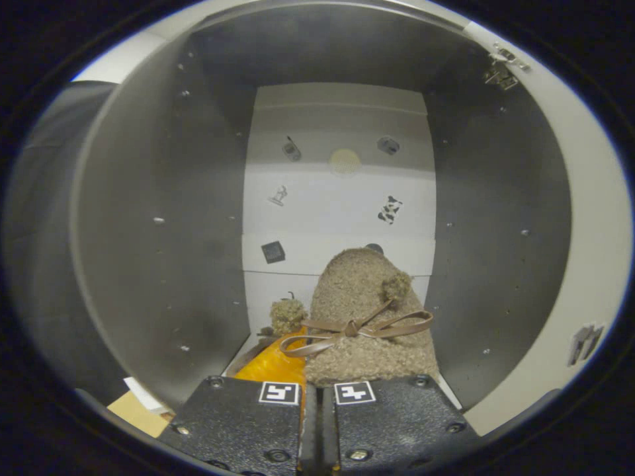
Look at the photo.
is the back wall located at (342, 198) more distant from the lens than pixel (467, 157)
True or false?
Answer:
true
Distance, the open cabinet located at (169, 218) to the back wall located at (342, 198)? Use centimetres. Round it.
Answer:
27 centimeters
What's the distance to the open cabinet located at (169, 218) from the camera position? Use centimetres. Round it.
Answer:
18 centimeters
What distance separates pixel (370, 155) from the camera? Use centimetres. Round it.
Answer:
36 centimeters
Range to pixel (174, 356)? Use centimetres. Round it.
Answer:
16 centimeters
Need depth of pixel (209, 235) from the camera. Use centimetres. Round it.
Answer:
26 centimeters
